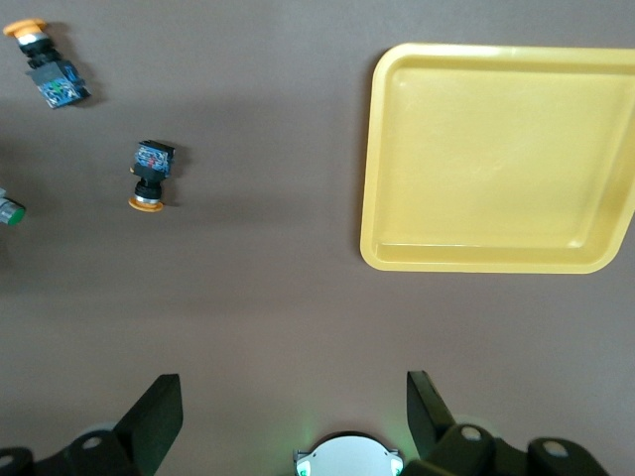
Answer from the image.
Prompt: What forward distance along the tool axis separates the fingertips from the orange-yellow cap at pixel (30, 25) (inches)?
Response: 9.5in

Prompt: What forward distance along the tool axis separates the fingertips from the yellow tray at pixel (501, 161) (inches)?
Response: 12.3in

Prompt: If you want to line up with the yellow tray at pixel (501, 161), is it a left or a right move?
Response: right

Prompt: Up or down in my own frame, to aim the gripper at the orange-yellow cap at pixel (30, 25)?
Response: up

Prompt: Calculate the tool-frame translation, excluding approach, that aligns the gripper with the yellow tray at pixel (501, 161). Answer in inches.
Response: right: 9.2in / up: 4.7in

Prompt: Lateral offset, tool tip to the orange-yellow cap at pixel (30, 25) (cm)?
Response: left: 27.0cm

